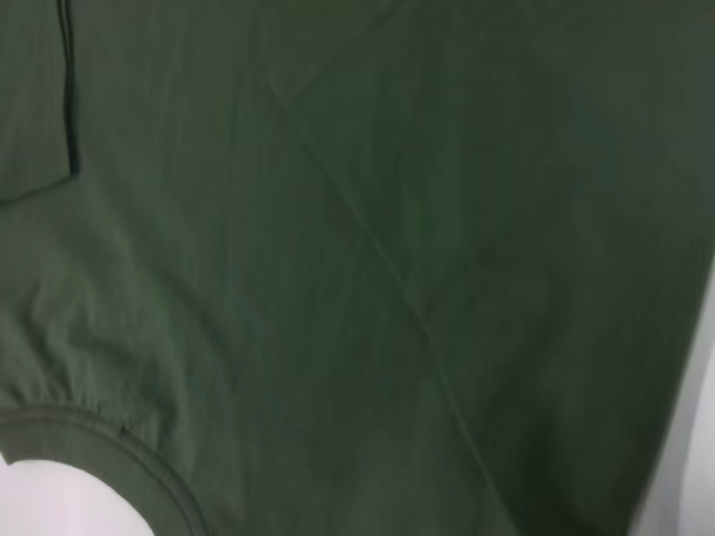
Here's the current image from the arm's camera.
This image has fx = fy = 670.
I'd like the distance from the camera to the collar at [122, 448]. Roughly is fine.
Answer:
0.32 m
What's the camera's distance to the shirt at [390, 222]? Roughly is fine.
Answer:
0.26 m
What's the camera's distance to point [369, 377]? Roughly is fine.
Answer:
0.26 m
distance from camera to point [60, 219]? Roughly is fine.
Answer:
0.37 m
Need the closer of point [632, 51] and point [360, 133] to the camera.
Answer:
Point [632, 51]
